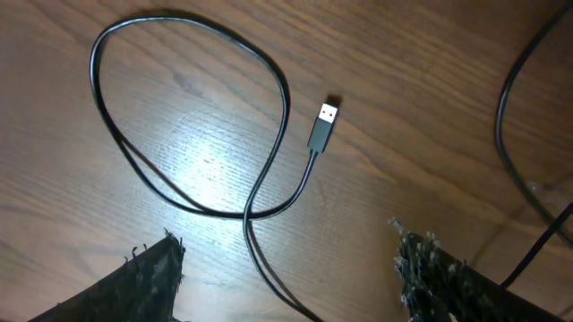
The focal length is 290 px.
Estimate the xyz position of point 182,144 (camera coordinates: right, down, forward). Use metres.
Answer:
(-0.089, -0.013, 0.255)

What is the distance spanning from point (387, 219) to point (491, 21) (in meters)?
0.175

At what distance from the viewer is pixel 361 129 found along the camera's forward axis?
0.239m

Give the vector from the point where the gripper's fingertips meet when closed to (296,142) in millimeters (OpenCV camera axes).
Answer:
(11, -49, 152)

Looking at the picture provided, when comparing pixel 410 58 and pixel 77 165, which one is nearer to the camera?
pixel 410 58

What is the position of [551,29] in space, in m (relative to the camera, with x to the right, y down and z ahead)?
(0.190, -0.092, 0.204)

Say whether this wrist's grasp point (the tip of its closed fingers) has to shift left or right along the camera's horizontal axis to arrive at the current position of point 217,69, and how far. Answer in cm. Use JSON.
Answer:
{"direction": "left", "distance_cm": 5.2}

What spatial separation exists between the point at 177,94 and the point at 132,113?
46 millimetres

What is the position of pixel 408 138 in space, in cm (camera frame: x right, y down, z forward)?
(10.3, -1.8, 23.9)

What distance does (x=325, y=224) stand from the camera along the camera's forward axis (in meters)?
0.276

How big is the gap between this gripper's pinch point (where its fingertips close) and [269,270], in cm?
22.2

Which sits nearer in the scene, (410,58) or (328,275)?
(410,58)

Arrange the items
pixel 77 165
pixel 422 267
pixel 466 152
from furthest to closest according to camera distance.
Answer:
pixel 77 165
pixel 466 152
pixel 422 267

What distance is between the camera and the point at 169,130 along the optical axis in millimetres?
251

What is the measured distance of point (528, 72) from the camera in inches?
8.45

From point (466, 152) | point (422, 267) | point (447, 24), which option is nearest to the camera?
point (422, 267)

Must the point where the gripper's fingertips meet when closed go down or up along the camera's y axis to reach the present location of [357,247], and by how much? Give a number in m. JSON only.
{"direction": "down", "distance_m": 0.051}

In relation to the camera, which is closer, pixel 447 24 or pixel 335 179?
pixel 447 24

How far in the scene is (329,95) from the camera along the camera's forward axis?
0.231 metres

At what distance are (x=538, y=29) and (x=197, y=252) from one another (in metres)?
0.342

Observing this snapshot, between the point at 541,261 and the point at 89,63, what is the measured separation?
441mm

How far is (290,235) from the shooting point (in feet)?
0.929

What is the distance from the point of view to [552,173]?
242 millimetres

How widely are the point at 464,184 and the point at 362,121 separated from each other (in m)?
0.108

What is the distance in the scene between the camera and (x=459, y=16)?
8.05 inches

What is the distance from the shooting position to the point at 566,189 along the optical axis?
246 millimetres

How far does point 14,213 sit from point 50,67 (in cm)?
16.8
